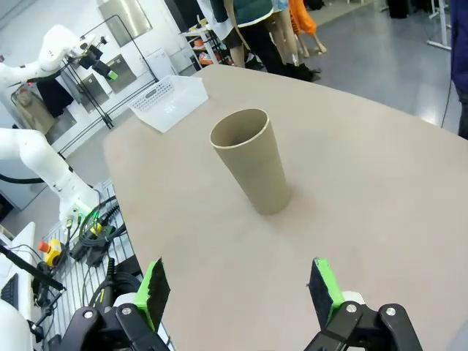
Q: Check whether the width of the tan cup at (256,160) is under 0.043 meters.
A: no
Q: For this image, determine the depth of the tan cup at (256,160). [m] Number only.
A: 0.337
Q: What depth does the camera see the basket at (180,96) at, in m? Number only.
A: 0.752
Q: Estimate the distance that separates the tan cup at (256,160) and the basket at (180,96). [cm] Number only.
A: 51.2
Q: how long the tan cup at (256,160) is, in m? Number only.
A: 0.168
